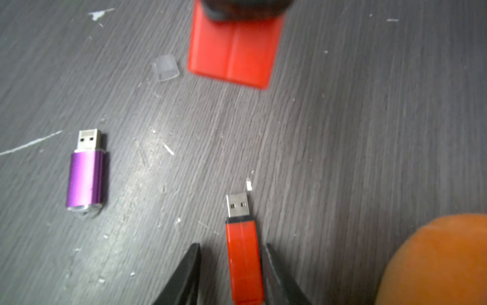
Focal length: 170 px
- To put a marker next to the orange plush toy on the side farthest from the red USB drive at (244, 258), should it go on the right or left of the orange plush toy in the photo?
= right
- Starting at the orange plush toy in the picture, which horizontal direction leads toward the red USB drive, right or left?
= left
